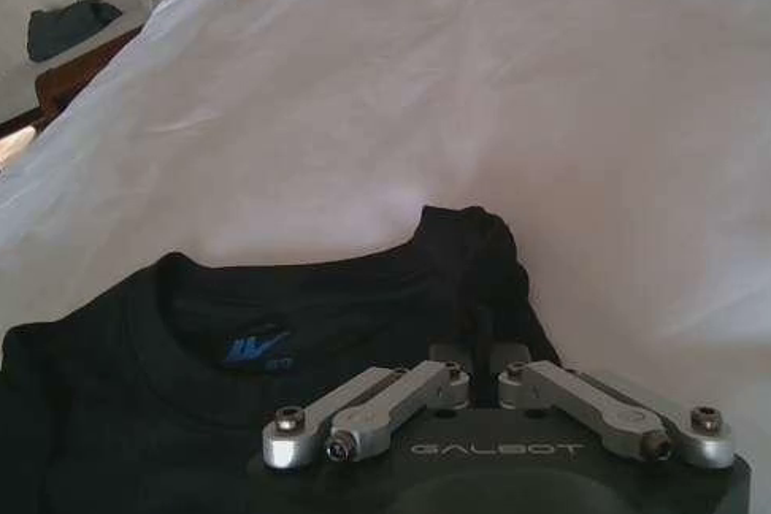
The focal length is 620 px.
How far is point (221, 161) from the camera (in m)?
0.46
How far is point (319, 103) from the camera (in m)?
0.46
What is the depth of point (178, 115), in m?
0.58
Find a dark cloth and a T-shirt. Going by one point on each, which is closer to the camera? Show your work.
Dark cloth: at (56, 32), depth: about 310.0 cm
T-shirt: at (94, 468), depth: about 26.9 cm
Comparison: 26.9 < 310.0
Answer: T-shirt
